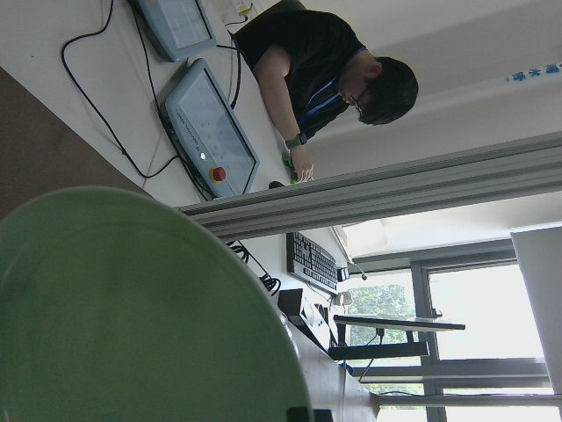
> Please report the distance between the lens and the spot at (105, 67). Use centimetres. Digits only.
71.1
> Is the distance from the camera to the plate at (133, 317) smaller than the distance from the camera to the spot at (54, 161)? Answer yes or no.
Yes.
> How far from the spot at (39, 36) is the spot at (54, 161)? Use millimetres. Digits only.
284
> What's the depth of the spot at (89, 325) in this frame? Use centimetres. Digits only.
18.5
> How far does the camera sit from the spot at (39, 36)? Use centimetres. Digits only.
60.3
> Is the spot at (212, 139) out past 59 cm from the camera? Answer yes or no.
Yes.
